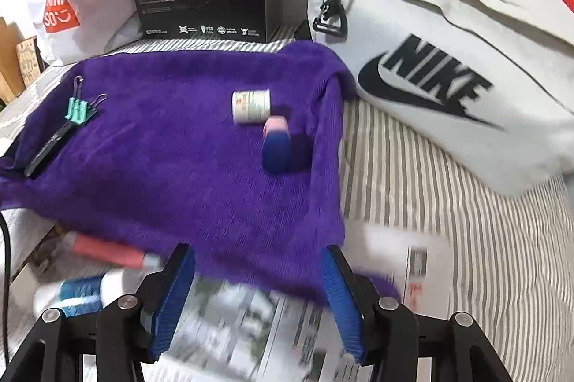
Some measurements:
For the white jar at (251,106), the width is 32mm.
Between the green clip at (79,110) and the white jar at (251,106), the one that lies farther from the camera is the green clip.
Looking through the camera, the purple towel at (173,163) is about 219mm away.
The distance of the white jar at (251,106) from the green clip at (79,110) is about 204mm.
